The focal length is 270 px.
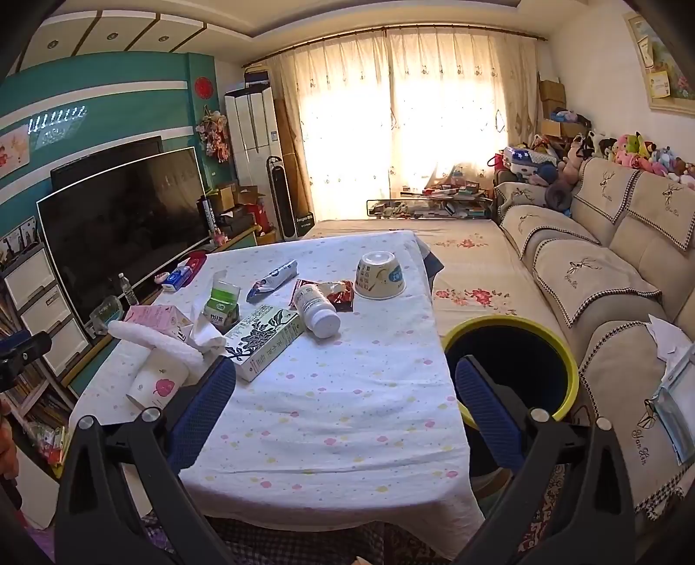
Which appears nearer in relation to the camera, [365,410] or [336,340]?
[365,410]

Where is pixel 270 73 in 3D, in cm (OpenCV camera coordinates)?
(-80.3, -228.4, 213.4)

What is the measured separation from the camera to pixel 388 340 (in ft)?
1.121

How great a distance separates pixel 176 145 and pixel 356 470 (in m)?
2.680

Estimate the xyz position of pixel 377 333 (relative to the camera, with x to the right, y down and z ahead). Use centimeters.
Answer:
(4.3, 6.6, 35.6)

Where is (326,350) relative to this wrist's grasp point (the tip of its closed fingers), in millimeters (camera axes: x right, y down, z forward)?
(-25, 49, 210)

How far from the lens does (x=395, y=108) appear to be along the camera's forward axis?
2305mm

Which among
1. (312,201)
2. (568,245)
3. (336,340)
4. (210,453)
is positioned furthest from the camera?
(312,201)

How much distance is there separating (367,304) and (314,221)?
2752 millimetres

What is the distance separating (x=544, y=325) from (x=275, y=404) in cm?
119.8

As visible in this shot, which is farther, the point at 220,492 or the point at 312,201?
the point at 312,201

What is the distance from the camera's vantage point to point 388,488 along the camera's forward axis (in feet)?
0.575

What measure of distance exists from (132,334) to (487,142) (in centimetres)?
302.7

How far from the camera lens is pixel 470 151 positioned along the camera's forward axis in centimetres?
230.9

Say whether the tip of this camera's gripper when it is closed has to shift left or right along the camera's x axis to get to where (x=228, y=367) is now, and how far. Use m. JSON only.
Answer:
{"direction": "left", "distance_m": 0.048}

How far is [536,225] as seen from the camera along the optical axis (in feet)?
4.187

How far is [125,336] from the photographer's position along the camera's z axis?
0.831 feet

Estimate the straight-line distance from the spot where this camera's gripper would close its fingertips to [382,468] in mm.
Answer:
145

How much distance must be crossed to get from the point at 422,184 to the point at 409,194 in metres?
0.208

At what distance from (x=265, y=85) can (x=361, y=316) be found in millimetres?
2847

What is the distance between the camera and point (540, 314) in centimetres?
101.6

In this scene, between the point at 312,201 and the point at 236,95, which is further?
the point at 312,201

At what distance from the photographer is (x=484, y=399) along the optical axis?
7.7 cm

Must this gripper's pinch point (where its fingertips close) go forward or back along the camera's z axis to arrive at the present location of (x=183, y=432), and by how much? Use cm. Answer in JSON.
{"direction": "back", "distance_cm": 6.9}

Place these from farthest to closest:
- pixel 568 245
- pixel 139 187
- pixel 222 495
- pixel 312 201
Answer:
pixel 312 201, pixel 139 187, pixel 568 245, pixel 222 495

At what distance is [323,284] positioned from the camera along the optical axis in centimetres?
45.7

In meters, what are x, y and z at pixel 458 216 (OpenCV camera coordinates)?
(1.071, -0.645, 2.307)
